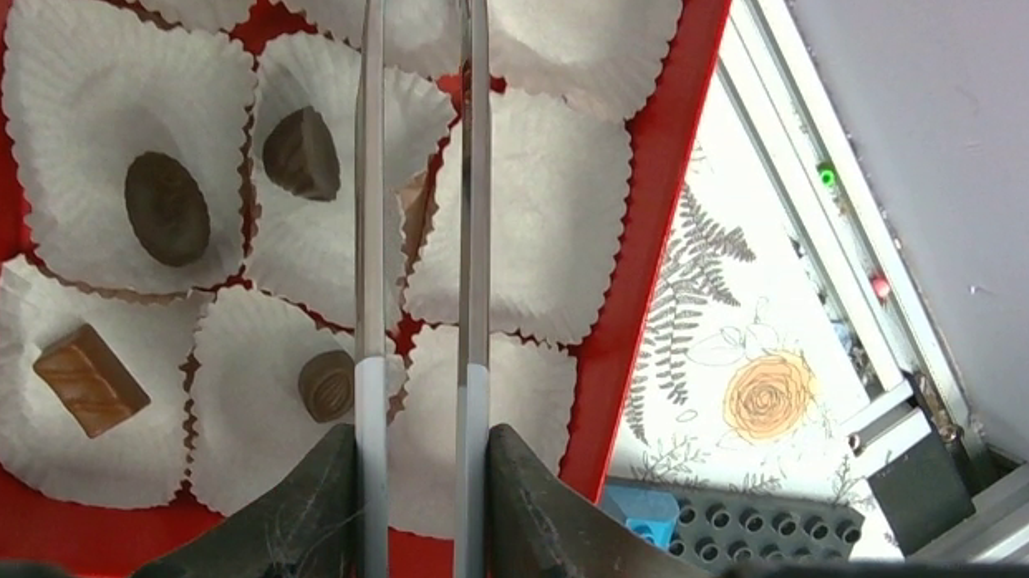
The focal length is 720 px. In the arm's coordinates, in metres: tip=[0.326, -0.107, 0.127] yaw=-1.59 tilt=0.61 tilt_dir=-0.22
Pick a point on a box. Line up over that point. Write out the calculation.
Box: pixel (2, 522)
Going straight down, the gripper lands at: (383, 322)
Gap right in the image: about -0.127 m
Gap up in the image: about -0.056 m
Image right, in the arm's axes = (cos(yaw), sin(yaw)) = (cos(-1.59), sin(-1.59)) = (-0.019, -1.000)
Image up, in the arm's axes = (-sin(yaw), cos(yaw)) = (1.000, -0.019)
Move = gap right * image right + gap up * image up = -0.127 * (-0.019, -1.000) + (-0.056) * (1.000, -0.019) = (-0.054, 0.128) m
New position = tip + move = (0.326, -0.107) + (-0.054, 0.128) = (0.272, 0.021) m
Distance to move = sqrt((-0.054)^2 + 0.128^2) = 0.139 m
Already lined up (within 0.02 m)? 0.139 >= 0.02, so no
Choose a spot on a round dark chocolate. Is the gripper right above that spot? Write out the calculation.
Round dark chocolate: pixel (168, 211)
Going straight down, the gripper lands at: (383, 322)
Gap right in the image: about -0.069 m
Gap up in the image: about 0.040 m
Image right, in the arm's axes = (cos(yaw), sin(yaw)) = (cos(-1.59), sin(-1.59)) = (-0.019, -1.000)
Image up, in the arm's axes = (-sin(yaw), cos(yaw)) = (1.000, -0.019)
Move = gap right * image right + gap up * image up = -0.069 * (-0.019, -1.000) + 0.040 * (1.000, -0.019) = (0.041, 0.068) m
New position = tip + move = (0.326, -0.107) + (0.041, 0.068) = (0.367, -0.039) m
Distance to move = sqrt(0.041^2 + 0.068^2) = 0.079 m
Lined up (within 0.02 m)? 0.079 >= 0.02, so no
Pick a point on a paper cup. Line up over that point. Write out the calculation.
Paper cup: pixel (123, 88)
Going straight down, the gripper lands at: (383, 322)
Gap right in the image: about -0.081 m
Gap up in the image: about 0.077 m
Image right, in the arm's axes = (cos(yaw), sin(yaw)) = (cos(-1.59), sin(-1.59)) = (-0.019, -1.000)
Image up, in the arm's axes = (-sin(yaw), cos(yaw)) = (1.000, -0.019)
Move = gap right * image right + gap up * image up = -0.081 * (-0.019, -1.000) + 0.077 * (1.000, -0.019) = (0.079, 0.080) m
New position = tip + move = (0.326, -0.107) + (0.079, 0.080) = (0.405, -0.027) m
Distance to move = sqrt(0.079^2 + 0.080^2) = 0.112 m
Already lined up (within 0.02 m)? 0.112 >= 0.02, so no
